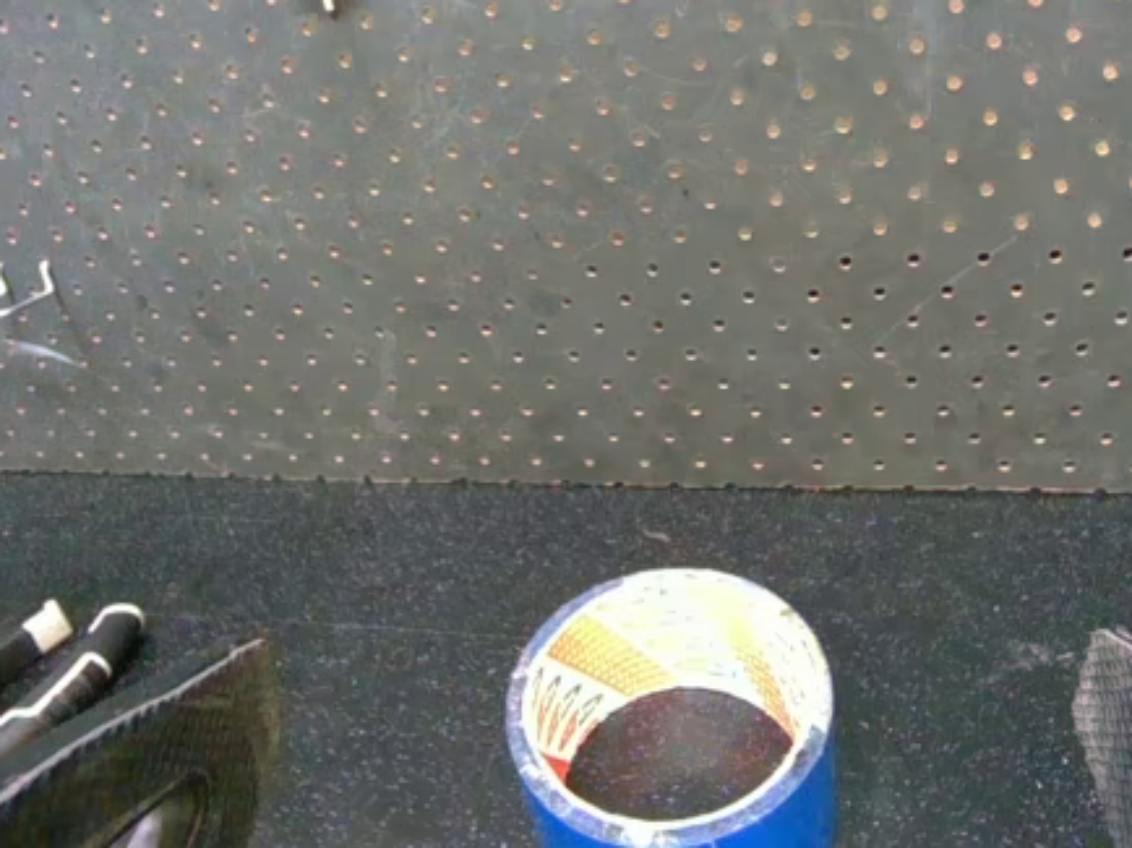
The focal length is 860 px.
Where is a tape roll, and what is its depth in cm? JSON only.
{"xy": [671, 630], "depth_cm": 27.2}
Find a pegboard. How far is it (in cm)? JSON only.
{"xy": [1002, 196], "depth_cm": 30.6}
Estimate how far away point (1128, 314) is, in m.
0.316
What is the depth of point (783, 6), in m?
0.293
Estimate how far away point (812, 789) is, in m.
0.208
